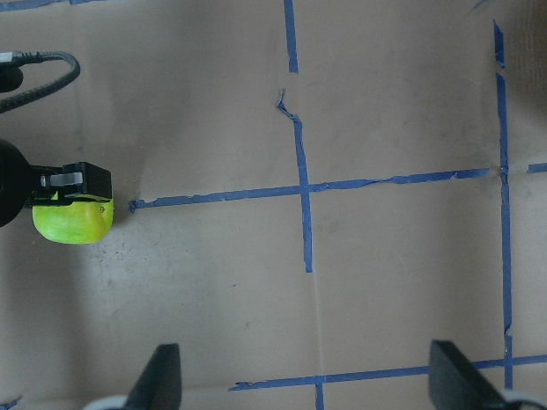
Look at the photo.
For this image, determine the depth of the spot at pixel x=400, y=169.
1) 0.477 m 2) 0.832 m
1
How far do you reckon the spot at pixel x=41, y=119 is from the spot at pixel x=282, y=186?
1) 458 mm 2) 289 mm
2
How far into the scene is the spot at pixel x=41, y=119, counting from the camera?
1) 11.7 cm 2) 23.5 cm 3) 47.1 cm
3
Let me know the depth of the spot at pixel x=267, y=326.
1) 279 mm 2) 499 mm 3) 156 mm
2
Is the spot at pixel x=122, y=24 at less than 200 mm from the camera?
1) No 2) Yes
1
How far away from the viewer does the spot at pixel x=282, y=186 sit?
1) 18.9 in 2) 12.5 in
1
